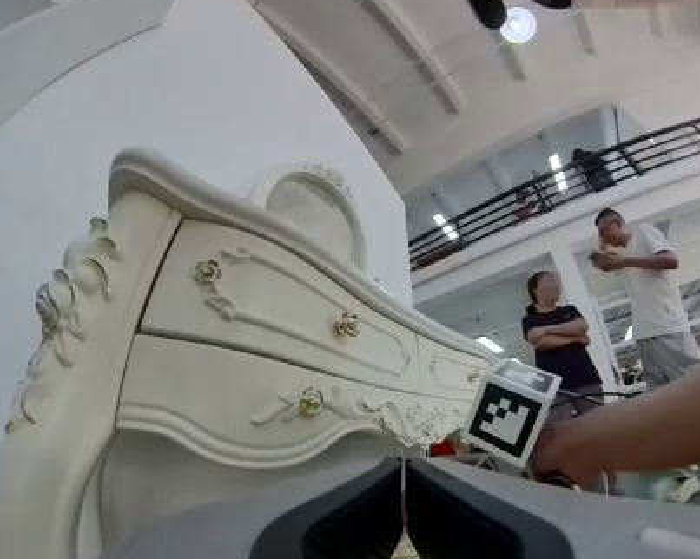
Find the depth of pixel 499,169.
Pixel 499,169 sits about 3.84 metres away.

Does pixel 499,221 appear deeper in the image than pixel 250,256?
yes

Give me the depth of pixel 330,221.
The camera is 1.16 metres from pixel 330,221.

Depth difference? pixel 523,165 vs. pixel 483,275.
Roughly 0.67 metres farther from the camera.

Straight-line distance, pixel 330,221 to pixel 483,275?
My estimate is 2.52 metres.

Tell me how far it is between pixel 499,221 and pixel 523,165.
~1.32 metres

